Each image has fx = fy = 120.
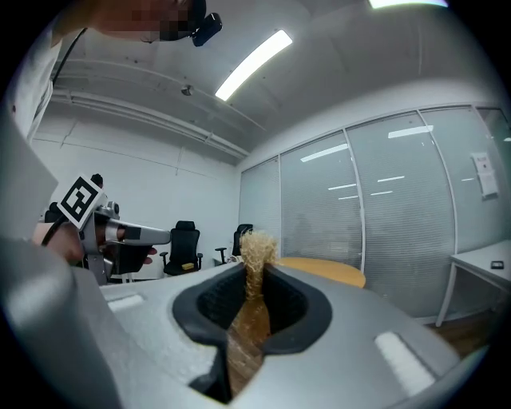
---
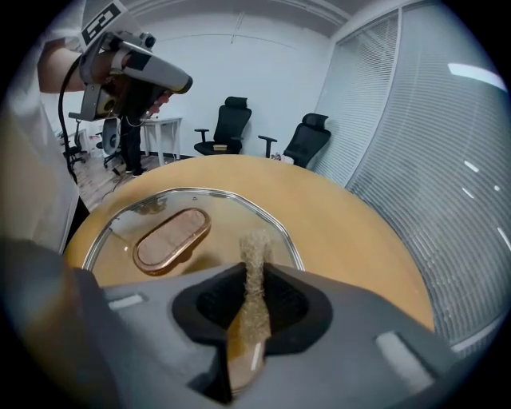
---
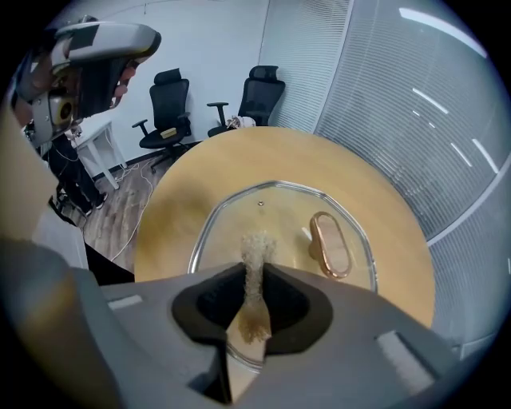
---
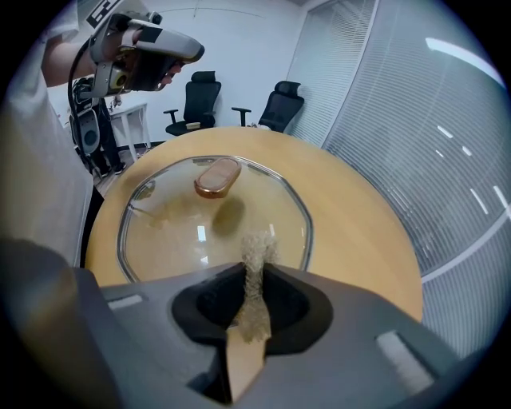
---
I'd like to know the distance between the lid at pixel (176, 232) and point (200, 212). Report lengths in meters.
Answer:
0.05
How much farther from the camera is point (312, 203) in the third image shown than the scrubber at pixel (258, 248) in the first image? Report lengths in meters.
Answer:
0.14
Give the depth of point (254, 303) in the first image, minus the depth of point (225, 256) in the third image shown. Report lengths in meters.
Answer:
-0.05
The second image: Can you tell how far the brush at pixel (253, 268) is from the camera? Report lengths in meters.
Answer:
0.09
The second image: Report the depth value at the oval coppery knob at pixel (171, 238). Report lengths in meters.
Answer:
0.08
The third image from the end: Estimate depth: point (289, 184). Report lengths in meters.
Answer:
0.38
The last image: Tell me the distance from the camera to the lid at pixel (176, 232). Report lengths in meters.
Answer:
0.14
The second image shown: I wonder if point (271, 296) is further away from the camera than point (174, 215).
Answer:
no
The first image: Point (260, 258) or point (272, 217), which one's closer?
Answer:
point (260, 258)
